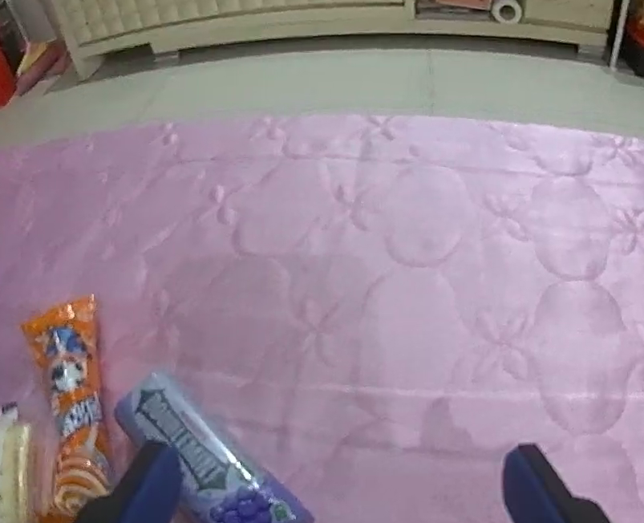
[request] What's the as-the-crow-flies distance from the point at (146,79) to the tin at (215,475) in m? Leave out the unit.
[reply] 1.51
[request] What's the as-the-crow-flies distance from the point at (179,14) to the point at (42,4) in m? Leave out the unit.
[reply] 0.81
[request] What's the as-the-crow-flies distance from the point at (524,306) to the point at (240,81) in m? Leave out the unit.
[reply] 1.24
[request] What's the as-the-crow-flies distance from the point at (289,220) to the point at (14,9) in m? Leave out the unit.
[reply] 2.10
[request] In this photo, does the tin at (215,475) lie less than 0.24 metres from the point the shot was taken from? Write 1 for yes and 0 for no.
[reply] 1
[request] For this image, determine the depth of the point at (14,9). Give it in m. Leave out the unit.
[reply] 1.55
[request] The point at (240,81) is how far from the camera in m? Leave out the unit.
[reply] 1.29
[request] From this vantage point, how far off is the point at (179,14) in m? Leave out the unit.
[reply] 1.34
